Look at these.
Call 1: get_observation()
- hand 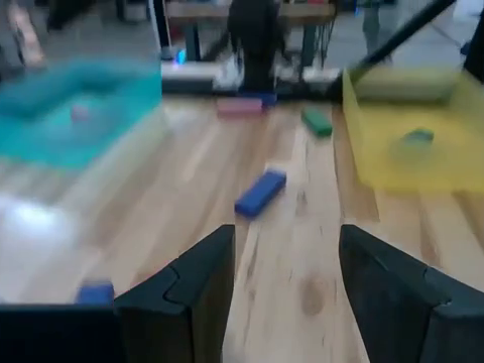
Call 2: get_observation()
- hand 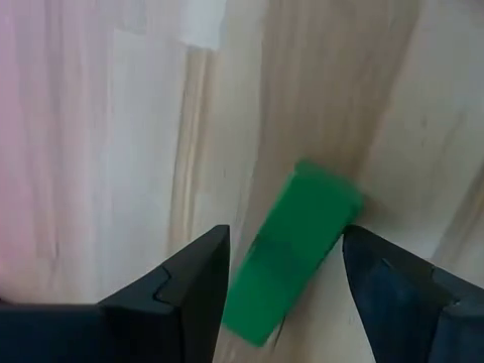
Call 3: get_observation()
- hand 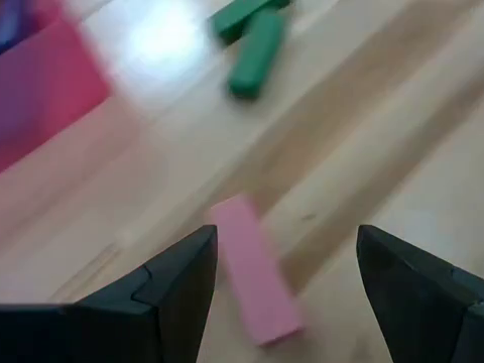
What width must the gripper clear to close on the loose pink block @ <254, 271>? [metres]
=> 0.026
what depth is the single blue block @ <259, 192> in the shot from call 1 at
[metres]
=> 0.355
